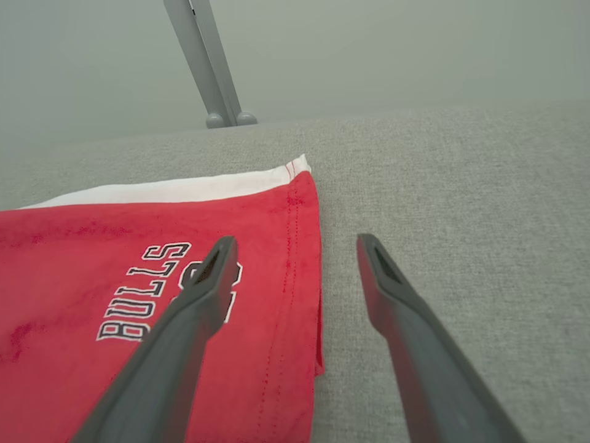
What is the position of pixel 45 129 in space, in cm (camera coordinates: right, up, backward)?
(-59.9, 22.1, -69.7)

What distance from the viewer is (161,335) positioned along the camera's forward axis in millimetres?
68

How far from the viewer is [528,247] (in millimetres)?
164

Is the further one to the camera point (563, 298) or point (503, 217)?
point (503, 217)

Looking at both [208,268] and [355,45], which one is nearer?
[208,268]

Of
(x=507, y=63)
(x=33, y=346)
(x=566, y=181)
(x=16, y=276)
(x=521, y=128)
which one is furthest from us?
(x=507, y=63)

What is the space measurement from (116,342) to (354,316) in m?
0.108

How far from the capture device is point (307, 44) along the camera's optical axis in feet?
1.639

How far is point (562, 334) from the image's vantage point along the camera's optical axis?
0.435ft

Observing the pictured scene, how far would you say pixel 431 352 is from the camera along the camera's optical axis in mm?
69

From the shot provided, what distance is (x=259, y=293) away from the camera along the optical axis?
5.66 inches

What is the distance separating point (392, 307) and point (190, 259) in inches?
4.53

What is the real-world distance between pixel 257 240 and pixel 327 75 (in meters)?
0.460

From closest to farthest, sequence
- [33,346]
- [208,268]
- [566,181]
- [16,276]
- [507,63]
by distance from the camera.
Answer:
[208,268], [33,346], [16,276], [566,181], [507,63]

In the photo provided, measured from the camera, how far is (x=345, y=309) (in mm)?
151

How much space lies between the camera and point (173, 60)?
0.549 meters

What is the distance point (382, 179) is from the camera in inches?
8.43

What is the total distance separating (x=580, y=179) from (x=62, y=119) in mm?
886

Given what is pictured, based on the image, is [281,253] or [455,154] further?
[455,154]

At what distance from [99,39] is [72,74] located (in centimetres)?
11.5

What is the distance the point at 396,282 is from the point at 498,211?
0.436 ft

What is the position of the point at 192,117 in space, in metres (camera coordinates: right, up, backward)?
(-0.216, 0.218, -0.633)

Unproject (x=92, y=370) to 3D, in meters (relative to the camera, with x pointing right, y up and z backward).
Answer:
(-0.082, -0.061, -0.119)
